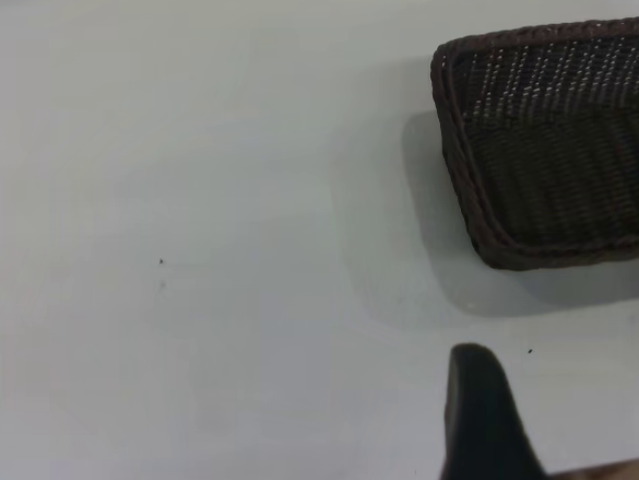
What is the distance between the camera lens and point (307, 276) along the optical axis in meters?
0.529

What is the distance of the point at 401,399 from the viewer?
48.5cm

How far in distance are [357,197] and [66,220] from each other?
23.7cm

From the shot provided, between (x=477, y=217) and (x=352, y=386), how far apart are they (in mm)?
154

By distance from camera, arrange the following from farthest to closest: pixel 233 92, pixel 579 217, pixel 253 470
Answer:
1. pixel 233 92
2. pixel 579 217
3. pixel 253 470

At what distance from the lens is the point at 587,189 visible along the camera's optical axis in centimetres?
55.0

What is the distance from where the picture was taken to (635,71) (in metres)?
0.558

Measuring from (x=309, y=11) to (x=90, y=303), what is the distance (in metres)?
0.346

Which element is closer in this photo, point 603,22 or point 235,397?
point 235,397

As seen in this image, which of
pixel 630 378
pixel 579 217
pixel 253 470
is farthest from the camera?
pixel 579 217

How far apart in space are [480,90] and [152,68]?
295 mm

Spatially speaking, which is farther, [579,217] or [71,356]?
[579,217]

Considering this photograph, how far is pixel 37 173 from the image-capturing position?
1.861ft

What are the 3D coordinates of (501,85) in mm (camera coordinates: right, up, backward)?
(150, 127, -549)

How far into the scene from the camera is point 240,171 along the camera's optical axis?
57.2 cm

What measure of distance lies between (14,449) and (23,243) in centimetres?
16.0

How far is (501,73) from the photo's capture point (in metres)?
0.537

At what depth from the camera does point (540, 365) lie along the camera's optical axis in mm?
497

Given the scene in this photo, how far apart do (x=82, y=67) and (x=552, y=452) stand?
1.667 feet

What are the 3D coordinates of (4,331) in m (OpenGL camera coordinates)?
(-0.232, -0.068, -0.505)

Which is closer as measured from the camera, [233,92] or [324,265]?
[324,265]

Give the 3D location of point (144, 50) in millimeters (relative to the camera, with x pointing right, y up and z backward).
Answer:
(-162, 175, -628)

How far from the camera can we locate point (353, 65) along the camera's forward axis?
627 mm
